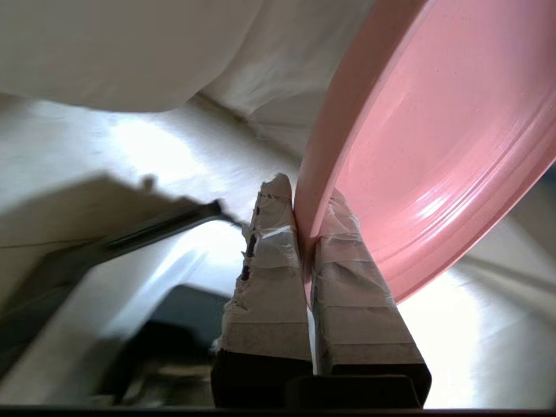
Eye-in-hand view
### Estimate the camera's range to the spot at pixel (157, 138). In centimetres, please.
65.2 centimetres

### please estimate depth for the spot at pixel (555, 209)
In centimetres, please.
66.5 centimetres

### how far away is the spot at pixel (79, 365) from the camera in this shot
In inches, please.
17.2 inches

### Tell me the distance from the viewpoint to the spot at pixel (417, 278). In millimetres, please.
202 millimetres

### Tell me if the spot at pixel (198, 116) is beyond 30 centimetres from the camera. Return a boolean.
true

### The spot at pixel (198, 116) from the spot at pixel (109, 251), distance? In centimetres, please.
31.5 centimetres

